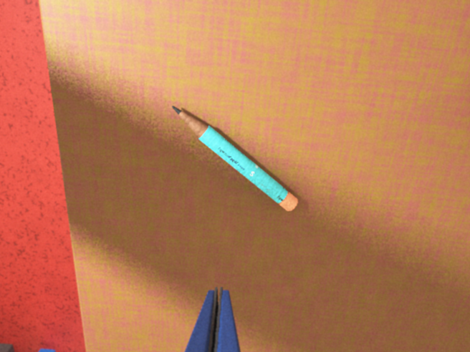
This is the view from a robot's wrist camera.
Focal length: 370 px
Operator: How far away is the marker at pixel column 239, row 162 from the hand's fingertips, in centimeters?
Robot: Close to 14.8 centimeters.
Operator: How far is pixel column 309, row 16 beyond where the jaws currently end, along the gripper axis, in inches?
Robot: Roughly 6.2 inches.
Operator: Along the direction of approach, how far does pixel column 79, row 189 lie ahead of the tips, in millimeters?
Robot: Pixel column 79, row 189: 162 millimeters.
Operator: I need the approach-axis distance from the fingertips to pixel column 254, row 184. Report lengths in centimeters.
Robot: About 15.1 centimeters.
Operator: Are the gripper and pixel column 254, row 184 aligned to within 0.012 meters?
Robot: no
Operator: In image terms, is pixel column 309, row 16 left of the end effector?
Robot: no
